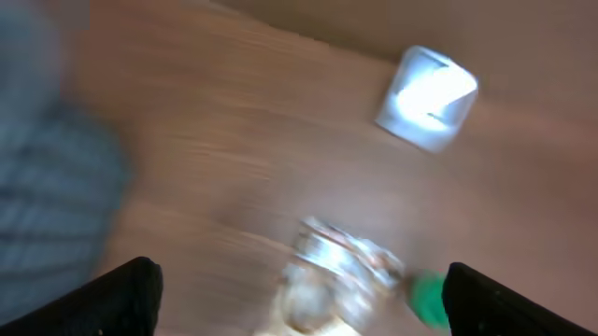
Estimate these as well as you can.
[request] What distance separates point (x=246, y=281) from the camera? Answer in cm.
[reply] 45.9 cm
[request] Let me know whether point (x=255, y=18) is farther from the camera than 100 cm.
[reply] nope
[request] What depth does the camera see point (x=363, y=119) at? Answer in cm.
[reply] 54.4 cm
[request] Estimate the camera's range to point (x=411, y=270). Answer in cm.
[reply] 48.3 cm
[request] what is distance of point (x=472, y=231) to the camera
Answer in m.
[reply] 0.507 m
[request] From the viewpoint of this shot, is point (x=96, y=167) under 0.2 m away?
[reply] nope
